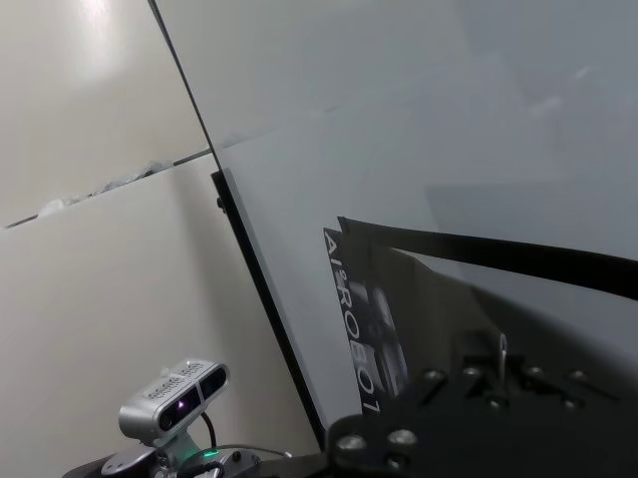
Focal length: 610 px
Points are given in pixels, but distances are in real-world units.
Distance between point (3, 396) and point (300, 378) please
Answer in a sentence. A string stretched from point (3, 396) to point (300, 378) would measure 20.9 inches.
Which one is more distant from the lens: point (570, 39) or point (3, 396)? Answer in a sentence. Depth comparison of point (570, 39) and point (3, 396): the farther is point (3, 396).
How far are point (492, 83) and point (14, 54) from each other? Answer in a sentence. The real-world distance between point (492, 83) and point (14, 54) is approximately 46.9 inches.
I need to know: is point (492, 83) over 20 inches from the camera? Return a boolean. False
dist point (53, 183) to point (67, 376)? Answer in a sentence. The straight-line distance between point (53, 183) and point (67, 376) is 15.1 inches.
